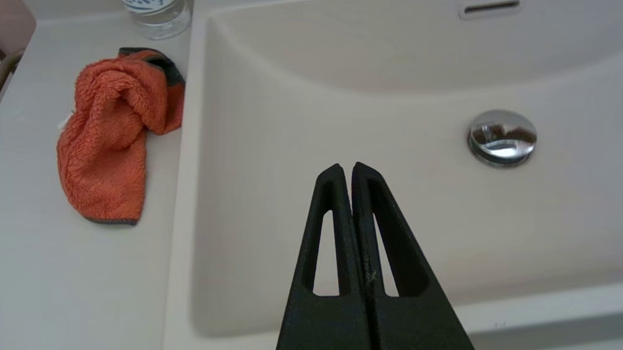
Q: Quick one: depth of the spot at (x=40, y=9)? Use millimeters. Answer in JSON.
A: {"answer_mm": 507}
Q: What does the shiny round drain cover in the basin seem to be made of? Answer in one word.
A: Metal
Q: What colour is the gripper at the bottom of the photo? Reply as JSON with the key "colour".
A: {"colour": "black"}
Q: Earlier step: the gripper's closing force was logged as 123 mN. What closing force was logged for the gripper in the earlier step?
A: 123 mN
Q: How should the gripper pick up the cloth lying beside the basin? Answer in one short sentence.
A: Pinch a raised fold of the cloth and lift it straight up.
